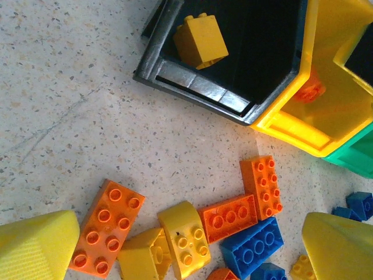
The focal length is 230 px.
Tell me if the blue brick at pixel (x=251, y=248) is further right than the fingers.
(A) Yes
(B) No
(A) Yes
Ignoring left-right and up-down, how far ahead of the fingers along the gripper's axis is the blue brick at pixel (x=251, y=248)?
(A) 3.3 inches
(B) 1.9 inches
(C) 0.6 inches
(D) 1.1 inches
(A) 3.3 inches
